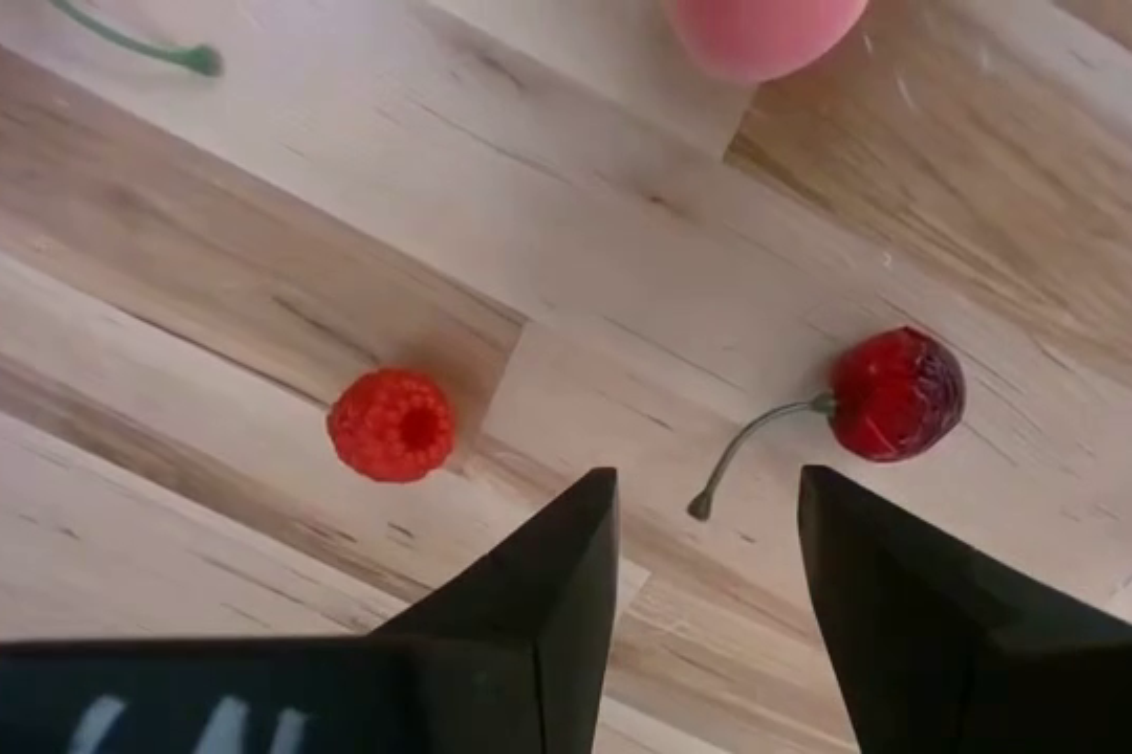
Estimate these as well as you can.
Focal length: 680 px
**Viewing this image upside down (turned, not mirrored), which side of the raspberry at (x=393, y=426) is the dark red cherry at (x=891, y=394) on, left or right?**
left

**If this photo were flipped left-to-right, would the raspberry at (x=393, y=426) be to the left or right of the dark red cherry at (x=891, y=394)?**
right

